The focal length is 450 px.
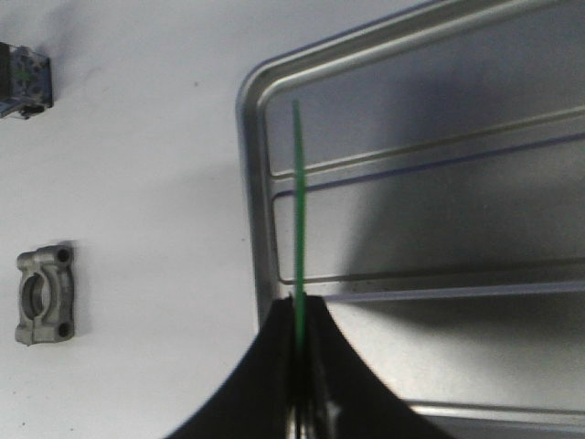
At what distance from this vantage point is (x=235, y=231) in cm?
20.2

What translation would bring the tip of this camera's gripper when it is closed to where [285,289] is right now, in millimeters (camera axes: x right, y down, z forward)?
(-5, 1, 67)

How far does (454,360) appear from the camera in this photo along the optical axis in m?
0.150

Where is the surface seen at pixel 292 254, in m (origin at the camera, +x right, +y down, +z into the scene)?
(0.001, 0.019, 0.184)

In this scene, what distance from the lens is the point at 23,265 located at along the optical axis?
263 millimetres

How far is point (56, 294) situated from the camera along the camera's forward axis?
24.9cm

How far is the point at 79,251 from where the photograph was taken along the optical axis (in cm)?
25.6

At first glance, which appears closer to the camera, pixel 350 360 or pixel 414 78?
pixel 350 360

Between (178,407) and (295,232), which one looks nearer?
(295,232)

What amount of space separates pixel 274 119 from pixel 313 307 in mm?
107

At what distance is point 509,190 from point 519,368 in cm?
5.5

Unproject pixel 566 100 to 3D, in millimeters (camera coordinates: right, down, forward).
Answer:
(85, -33, 139)

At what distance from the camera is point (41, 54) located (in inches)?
11.20

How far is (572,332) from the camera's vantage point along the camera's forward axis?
0.441 ft

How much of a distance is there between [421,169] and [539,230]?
0.136ft

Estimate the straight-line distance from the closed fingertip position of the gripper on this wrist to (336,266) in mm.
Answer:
59

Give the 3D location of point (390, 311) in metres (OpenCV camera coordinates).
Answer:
(0.036, 0.037, 0.161)

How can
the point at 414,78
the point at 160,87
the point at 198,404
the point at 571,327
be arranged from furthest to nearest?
the point at 160,87
the point at 198,404
the point at 414,78
the point at 571,327

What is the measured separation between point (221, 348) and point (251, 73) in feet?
0.397

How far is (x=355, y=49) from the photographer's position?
0.569 ft

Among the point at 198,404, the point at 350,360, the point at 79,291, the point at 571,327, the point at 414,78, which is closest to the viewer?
the point at 350,360

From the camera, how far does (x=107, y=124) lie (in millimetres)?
250

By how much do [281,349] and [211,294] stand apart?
0.411ft

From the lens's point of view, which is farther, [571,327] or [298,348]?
[571,327]

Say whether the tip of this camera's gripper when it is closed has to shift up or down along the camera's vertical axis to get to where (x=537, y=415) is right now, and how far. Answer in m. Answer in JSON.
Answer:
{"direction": "down", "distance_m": 0.031}

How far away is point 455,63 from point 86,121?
202 mm

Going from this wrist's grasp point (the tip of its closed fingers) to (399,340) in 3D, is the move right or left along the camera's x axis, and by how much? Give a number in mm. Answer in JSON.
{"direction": "right", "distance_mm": 36}
